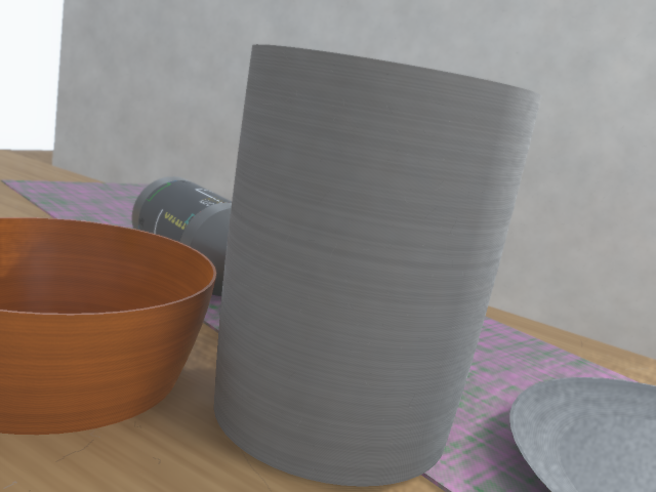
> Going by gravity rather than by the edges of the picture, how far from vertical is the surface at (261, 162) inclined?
Approx. 0°
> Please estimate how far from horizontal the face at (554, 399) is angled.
Approx. 24°
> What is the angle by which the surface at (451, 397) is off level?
Approx. 86°
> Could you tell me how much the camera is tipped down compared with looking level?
Approx. 14°
